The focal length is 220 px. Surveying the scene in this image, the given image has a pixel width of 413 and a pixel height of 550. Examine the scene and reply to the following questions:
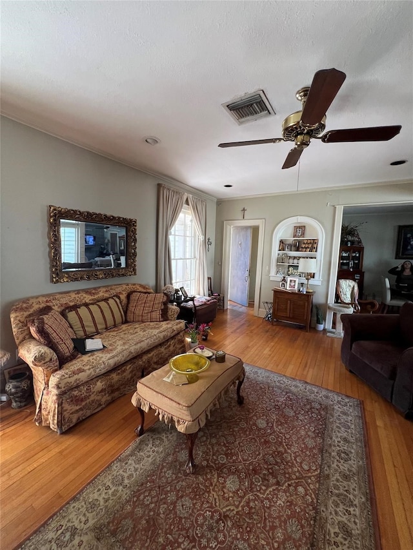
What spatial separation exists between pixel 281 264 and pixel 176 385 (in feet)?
12.6

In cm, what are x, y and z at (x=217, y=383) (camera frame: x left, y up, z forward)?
(-8, -86, 173)

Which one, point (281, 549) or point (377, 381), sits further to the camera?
point (377, 381)

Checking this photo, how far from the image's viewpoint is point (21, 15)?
3.87 ft

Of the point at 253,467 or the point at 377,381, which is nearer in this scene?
the point at 253,467

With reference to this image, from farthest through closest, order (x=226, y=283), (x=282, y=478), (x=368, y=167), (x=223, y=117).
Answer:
(x=226, y=283), (x=368, y=167), (x=223, y=117), (x=282, y=478)

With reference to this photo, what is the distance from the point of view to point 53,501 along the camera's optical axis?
1306 mm

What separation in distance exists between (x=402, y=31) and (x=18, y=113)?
301 centimetres

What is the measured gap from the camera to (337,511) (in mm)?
1281

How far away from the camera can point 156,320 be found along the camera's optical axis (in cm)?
304

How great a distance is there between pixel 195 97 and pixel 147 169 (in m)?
1.90

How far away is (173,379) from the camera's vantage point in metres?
1.68

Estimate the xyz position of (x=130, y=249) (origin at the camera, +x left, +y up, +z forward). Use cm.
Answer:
(118, 39, 334)

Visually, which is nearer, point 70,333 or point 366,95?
point 366,95

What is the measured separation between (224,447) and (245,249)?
482 cm

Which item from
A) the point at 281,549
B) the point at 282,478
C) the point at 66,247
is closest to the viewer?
the point at 281,549

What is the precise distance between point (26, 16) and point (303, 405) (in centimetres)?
348

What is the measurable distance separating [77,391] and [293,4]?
2887 millimetres

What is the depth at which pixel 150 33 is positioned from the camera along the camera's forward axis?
4.11 feet

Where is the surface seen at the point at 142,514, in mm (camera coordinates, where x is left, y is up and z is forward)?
(367, -1373, 1241)

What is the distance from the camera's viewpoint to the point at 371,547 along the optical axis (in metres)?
1.14

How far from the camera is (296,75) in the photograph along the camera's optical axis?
4.96 ft

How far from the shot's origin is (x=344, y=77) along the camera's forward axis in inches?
41.6
